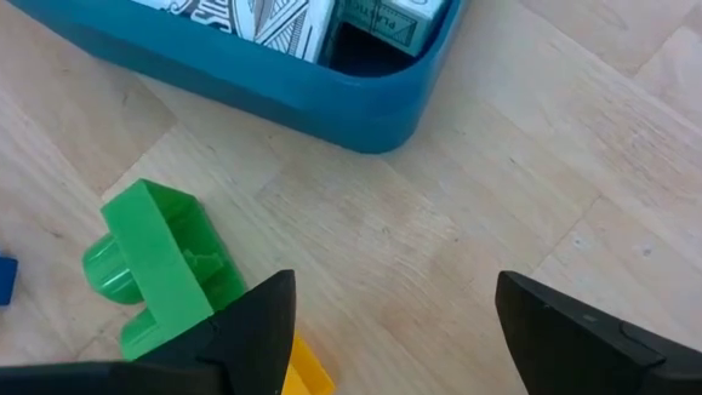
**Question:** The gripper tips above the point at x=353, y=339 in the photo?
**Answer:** yes

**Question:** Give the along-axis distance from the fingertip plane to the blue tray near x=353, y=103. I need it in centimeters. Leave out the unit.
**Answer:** 1.6

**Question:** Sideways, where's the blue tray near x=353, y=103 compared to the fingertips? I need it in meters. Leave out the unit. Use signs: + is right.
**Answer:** -0.013

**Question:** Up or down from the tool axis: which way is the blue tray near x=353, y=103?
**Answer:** up

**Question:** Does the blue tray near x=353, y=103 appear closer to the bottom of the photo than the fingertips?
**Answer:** no

